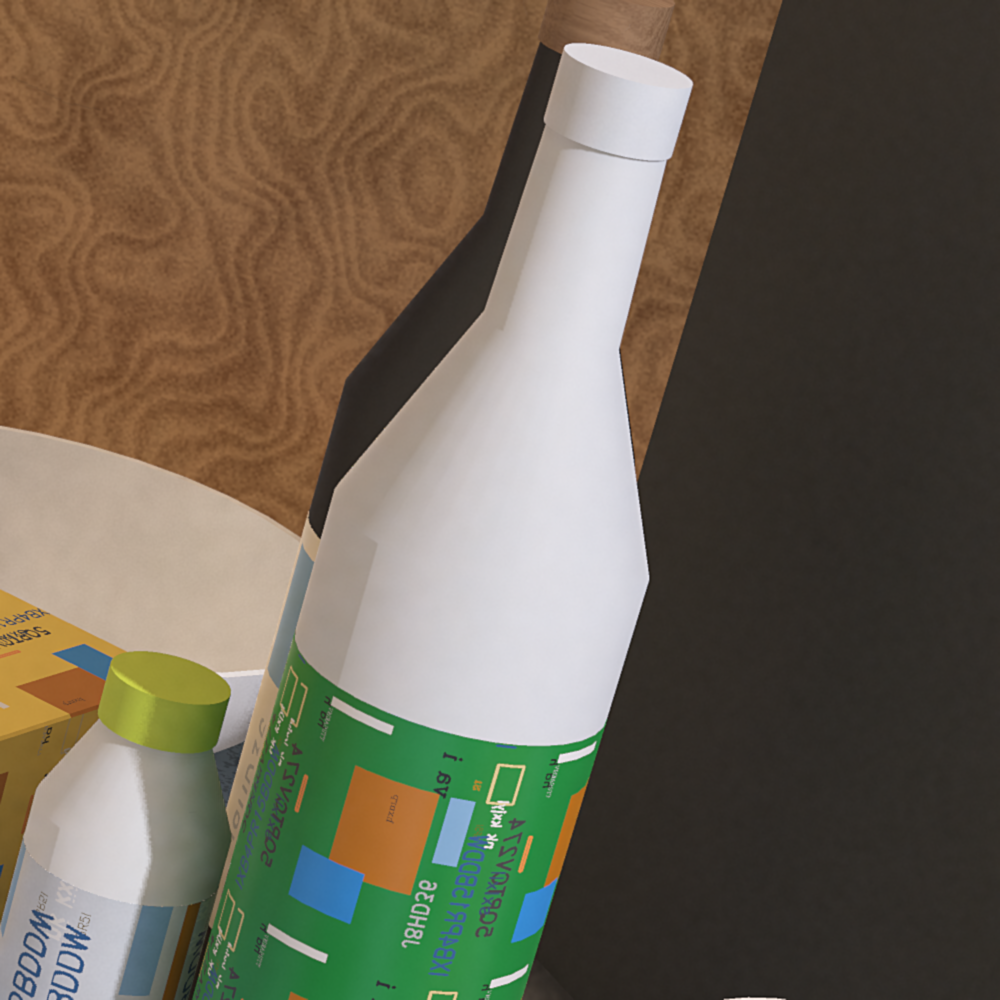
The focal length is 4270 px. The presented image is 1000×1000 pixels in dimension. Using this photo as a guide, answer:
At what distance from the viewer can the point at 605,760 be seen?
1.217m

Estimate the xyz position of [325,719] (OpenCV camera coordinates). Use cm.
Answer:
(-4.0, 5.0, 97.9)

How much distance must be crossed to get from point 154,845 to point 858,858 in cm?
19.5

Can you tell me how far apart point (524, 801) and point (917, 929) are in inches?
5.84

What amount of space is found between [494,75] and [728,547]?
466mm

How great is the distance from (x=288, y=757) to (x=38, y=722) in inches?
5.48

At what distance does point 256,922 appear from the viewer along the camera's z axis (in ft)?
3.275

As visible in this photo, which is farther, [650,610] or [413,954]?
[650,610]

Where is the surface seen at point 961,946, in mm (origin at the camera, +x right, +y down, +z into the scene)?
(115, 111, 1066)

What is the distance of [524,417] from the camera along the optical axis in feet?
3.153

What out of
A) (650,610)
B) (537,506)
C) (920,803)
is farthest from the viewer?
(650,610)

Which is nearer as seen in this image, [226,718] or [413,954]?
[413,954]

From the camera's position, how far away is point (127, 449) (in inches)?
65.25

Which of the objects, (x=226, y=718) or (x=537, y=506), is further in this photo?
(x=226, y=718)

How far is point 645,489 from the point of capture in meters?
1.211

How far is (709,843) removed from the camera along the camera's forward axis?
1.167 metres

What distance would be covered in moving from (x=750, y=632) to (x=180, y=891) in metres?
0.203

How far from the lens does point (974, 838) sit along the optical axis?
106.5cm

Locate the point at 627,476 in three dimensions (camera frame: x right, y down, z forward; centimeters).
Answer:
(2.9, -0.5, 97.8)

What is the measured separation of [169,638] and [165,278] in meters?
0.308

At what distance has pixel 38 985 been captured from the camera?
103.4cm

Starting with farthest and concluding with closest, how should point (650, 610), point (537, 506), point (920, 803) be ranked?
point (650, 610), point (920, 803), point (537, 506)

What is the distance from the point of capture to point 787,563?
45.13 inches
